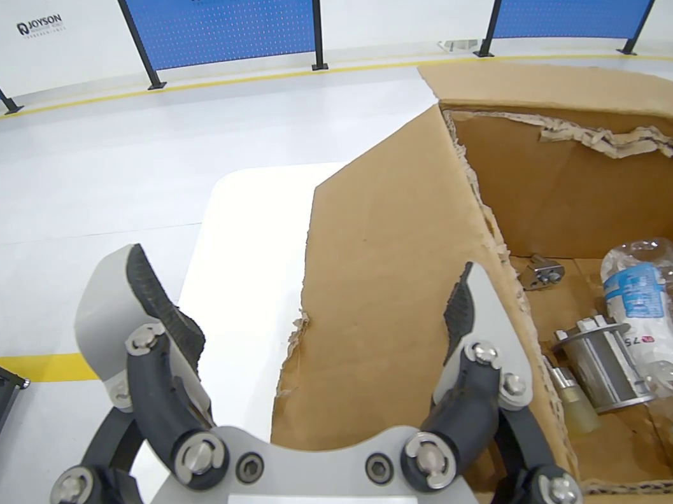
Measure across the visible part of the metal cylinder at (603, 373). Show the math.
True span ~ 6.3 cm
Endpoints: (584, 319), (616, 408)
Span in the image = sqrt((616 - 584)**2 + (408 - 319)**2) = 95 px
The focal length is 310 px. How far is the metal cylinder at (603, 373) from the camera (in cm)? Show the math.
Distance from the camera = focal length * true span / span in the image = 310 * 6.3 / 95 = 20.6 cm
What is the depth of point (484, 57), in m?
2.597
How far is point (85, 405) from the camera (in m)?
0.933
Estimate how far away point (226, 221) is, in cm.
38.7
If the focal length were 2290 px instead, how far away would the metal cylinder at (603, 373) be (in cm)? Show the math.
Distance from the camera = focal length * true span / span in the image = 2290 * 6.3 / 95 = 151.9 cm
